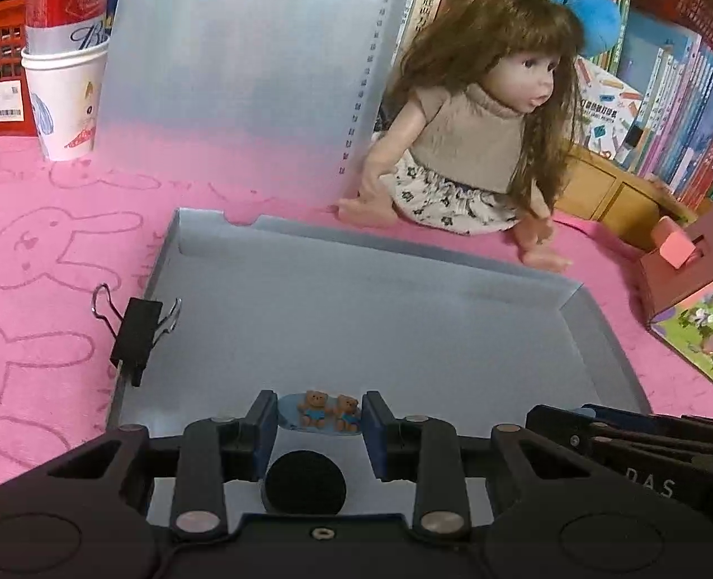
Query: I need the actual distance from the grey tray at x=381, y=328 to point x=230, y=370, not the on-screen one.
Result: 90 millimeters.
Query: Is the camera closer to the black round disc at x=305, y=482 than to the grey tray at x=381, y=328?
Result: Yes.
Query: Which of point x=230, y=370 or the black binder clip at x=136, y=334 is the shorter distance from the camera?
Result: The black binder clip at x=136, y=334.
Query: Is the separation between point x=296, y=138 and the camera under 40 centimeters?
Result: Yes.
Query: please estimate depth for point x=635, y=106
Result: 379 millimeters.
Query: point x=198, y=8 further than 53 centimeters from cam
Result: No.
